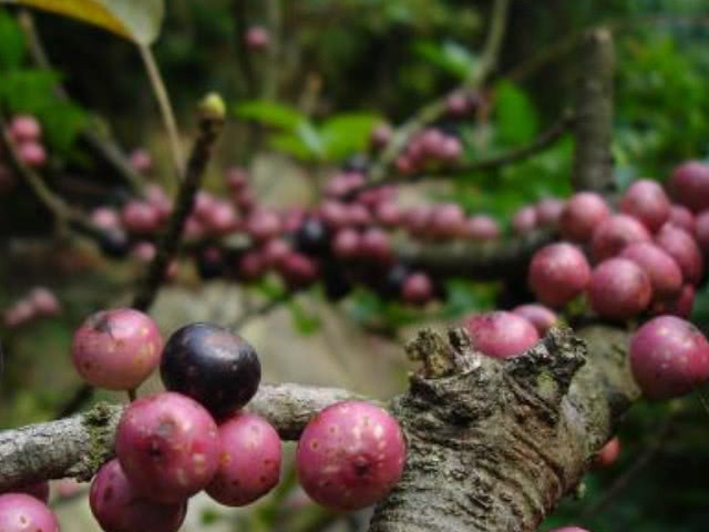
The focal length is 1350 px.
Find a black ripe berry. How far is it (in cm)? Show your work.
Pixel: (211, 367)
Edges: (165, 344), (256, 389)
Span in the image = sqrt((256 - 165)**2 + (389 - 344)**2) = 102 px
Actual span ~ 1.1 cm
Distance from the camera = focal length * actual span / span in the image = 1350 * 1.1 / 102 = 14.6 cm
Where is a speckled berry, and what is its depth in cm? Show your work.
Pixel: (167, 447)
Edges: (150, 396), (185, 499)
Span in the image = sqrt((185 - 150)**2 + (499 - 396)**2) = 109 px
Actual span ~ 1.2 cm
Distance from the camera = focal length * actual span / span in the image = 1350 * 1.2 / 109 = 14.9 cm
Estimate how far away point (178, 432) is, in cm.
14.2
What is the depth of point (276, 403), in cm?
15.9
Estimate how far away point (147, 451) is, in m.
0.14
